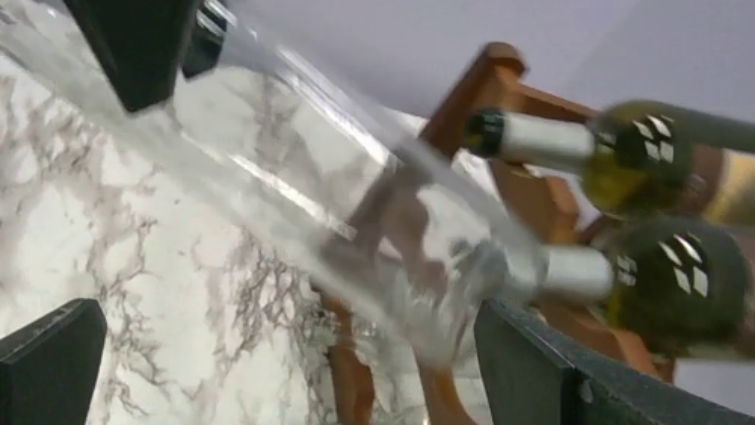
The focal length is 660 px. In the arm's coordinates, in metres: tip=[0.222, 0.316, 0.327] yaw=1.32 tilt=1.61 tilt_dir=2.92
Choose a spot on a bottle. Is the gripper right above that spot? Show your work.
Bottle: pixel (660, 158)
Going straight down, the gripper lands: below the picture
Offset right in the picture: about 0.238 m
Offset up in the picture: about 0.197 m
Picture right, in the arm's axes = (cos(yaw), sin(yaw)) = (cos(1.32), sin(1.32)) = (0.248, 0.969)
Picture up, in the arm's axes = (-sin(yaw), cos(yaw)) = (-0.969, 0.248)
Move = offset right * picture right + offset up * picture up = 0.238 * (0.248, 0.969) + 0.197 * (-0.969, 0.248) = (-0.132, 0.279) m
New position = tip + move = (0.222, 0.316) + (-0.132, 0.279) = (0.090, 0.595) m
Length of the move = sqrt((-0.132)^2 + 0.279^2) = 0.309 m
Lined up (within 0.02 m)? 0.309 >= 0.02, so no
